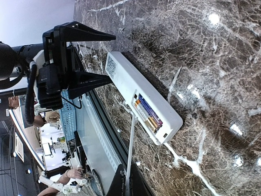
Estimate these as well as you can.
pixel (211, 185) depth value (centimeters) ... 10.0
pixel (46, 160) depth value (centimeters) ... 289.5
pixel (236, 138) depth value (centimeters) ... 8.1
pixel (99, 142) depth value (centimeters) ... 39.1
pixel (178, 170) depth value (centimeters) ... 13.9
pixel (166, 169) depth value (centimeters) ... 15.8
